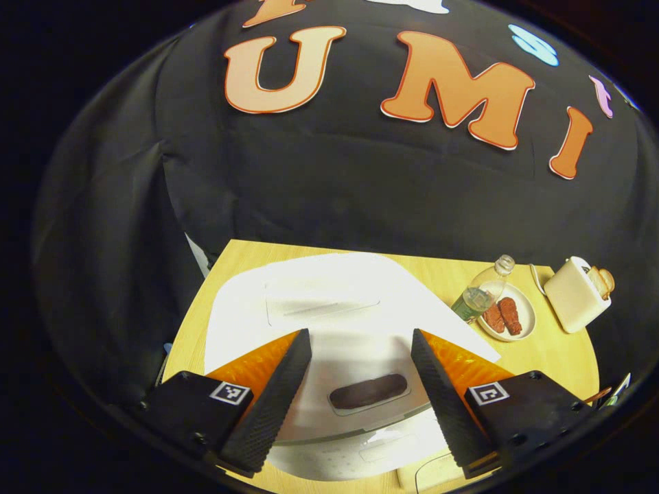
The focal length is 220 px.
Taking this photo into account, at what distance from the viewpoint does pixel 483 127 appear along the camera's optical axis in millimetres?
339

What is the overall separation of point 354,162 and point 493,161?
0.35 metres

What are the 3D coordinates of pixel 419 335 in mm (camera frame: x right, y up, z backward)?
(62, -72, -136)

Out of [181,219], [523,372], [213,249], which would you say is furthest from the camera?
[213,249]

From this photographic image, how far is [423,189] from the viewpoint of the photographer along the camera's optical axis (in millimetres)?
498

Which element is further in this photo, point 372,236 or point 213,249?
point 213,249

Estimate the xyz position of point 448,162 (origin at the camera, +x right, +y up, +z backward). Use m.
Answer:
(0.276, 0.234, -0.432)

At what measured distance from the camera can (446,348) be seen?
0.357 ft

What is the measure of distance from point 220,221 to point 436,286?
749 mm

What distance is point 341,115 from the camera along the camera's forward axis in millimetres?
406

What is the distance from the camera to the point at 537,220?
1.535 feet

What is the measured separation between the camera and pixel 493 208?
0.49 m

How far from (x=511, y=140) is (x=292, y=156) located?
0.56m

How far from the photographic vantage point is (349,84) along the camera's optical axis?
0.35m

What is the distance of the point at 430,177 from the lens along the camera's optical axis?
0.47 m

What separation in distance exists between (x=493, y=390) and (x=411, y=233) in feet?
1.94

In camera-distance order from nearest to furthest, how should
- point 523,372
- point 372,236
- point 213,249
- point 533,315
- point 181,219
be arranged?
point 523,372 < point 533,315 < point 372,236 < point 181,219 < point 213,249

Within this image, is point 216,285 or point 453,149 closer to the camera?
point 453,149

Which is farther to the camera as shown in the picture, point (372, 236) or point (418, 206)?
point (372, 236)

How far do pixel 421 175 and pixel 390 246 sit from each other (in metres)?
0.27

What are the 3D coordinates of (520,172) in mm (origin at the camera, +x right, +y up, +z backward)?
(497, 235, -387)

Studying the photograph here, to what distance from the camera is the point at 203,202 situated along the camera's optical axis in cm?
67.6

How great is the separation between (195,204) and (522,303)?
1077 millimetres
